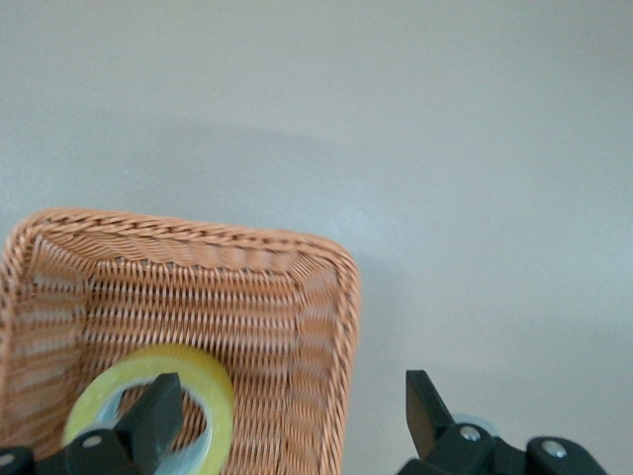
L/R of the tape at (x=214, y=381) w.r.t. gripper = left
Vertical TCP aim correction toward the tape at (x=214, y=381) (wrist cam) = down
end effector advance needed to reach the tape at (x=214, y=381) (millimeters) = 115
